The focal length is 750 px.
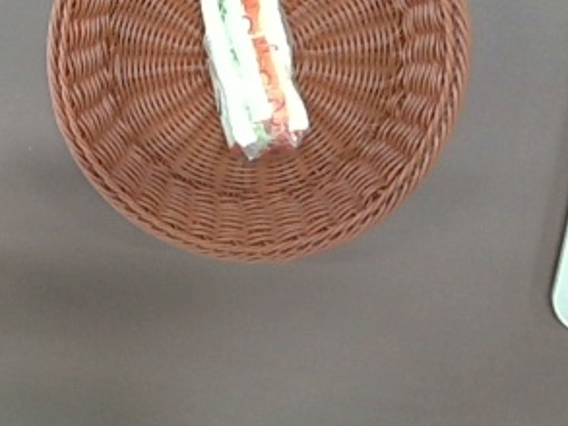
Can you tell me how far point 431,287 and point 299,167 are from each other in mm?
152

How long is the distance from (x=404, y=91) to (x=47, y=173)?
288 millimetres

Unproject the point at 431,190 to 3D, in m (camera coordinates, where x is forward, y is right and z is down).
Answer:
(0.618, 0.114, -0.018)

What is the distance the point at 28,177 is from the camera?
1.964 feet

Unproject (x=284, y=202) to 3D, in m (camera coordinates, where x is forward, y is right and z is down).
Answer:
(0.594, -0.002, -0.008)

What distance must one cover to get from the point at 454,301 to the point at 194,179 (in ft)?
0.778

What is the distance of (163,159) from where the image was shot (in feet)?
1.930

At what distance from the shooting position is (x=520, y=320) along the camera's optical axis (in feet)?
2.146

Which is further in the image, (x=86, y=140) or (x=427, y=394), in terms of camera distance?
(x=427, y=394)

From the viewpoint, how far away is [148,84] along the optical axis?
0.570m

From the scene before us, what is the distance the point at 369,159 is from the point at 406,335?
16.4 cm

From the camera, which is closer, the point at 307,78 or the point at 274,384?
the point at 307,78

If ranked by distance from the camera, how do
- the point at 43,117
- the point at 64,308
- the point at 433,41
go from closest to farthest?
the point at 433,41
the point at 43,117
the point at 64,308

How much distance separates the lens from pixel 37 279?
0.625 metres

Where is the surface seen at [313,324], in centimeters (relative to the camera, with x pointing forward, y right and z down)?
(64.7, 2.3, 9.4)

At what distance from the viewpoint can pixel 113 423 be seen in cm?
66.8

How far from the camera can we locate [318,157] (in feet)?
1.946

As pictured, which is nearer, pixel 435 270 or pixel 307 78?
pixel 307 78

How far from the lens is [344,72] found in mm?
574

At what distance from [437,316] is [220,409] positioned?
0.666 ft

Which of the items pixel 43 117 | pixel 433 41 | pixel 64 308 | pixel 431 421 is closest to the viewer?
pixel 433 41

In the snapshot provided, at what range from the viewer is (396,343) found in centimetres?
65.6
